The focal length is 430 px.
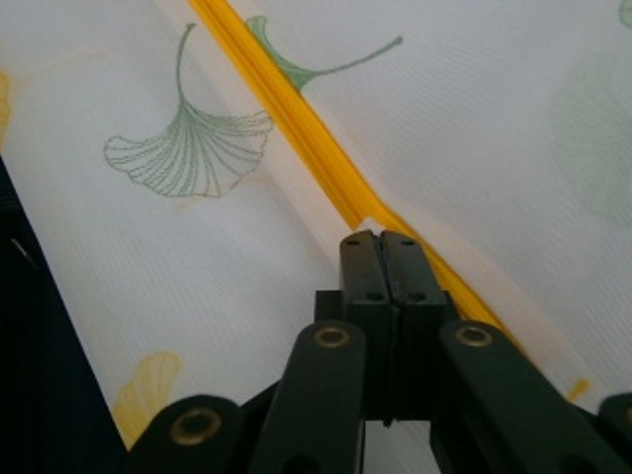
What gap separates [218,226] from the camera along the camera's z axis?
0.133 m

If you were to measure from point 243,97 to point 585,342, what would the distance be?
4.78 inches

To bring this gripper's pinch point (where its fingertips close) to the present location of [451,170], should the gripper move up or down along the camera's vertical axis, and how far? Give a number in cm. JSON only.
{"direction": "up", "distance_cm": 2.9}

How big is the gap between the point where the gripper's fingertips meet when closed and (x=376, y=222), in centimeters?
1.3

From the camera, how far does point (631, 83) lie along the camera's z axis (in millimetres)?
124

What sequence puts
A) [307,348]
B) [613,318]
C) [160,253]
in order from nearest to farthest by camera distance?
1. [307,348]
2. [613,318]
3. [160,253]

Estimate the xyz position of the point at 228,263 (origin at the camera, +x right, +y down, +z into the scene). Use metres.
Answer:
(-0.026, 0.008, 0.130)

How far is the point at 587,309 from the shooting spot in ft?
0.348

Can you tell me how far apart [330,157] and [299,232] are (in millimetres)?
29

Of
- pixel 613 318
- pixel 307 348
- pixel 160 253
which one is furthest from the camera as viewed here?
pixel 160 253

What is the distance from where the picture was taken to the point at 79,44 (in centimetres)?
16.1

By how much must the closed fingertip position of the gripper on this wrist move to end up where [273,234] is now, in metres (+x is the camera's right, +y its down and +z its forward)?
(-0.027, -0.009, 0.014)

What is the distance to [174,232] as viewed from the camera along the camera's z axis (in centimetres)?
13.5

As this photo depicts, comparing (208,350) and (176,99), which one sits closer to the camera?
(208,350)

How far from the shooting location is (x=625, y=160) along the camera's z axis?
0.120 metres

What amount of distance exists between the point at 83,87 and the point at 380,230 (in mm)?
118

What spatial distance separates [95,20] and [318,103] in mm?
94

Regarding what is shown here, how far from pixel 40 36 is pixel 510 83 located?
169 mm

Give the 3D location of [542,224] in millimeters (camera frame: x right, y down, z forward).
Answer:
(66, -4, 122)

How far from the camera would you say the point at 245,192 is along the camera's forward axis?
0.443ft

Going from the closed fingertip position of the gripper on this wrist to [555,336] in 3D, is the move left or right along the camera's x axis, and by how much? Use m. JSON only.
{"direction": "right", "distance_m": 0.041}

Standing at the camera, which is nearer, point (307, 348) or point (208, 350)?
point (307, 348)

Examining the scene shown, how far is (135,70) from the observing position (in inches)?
6.02

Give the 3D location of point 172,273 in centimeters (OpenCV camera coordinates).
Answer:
(-4.3, 1.1, 13.2)

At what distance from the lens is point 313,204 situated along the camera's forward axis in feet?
0.418

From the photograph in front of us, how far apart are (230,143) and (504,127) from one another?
86 millimetres

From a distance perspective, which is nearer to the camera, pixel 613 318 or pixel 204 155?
pixel 613 318
